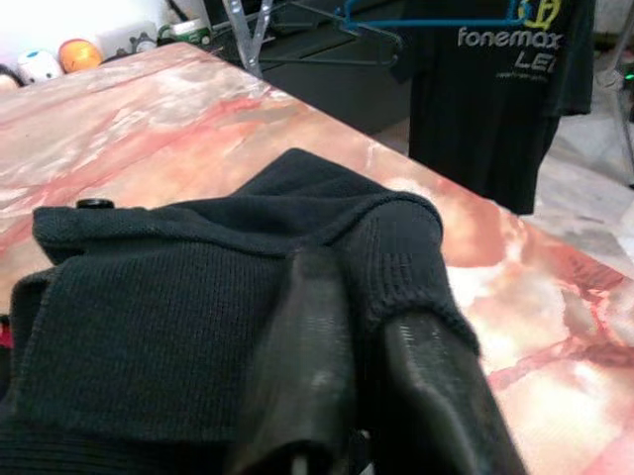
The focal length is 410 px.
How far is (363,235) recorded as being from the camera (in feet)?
0.309

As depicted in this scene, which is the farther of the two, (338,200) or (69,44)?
(69,44)

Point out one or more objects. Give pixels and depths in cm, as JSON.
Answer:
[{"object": "black garment", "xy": [189, 287], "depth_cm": 8.9}]

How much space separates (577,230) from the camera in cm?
117.4

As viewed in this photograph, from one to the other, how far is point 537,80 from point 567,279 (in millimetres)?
839

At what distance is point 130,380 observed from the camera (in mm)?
77

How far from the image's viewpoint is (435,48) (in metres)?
0.916

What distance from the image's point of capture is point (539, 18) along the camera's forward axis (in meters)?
0.804

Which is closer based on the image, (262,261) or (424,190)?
(262,261)

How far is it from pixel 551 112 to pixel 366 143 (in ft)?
2.473

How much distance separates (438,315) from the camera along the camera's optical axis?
0.061 metres

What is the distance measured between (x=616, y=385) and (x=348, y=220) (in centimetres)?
13.1

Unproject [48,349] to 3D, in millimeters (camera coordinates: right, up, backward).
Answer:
(-53, -22, -78)

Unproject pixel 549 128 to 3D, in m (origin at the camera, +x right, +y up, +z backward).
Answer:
(0.530, 0.249, -0.921)

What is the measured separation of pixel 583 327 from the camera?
173 mm

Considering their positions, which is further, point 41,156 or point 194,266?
point 41,156

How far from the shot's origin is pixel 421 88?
101.0cm
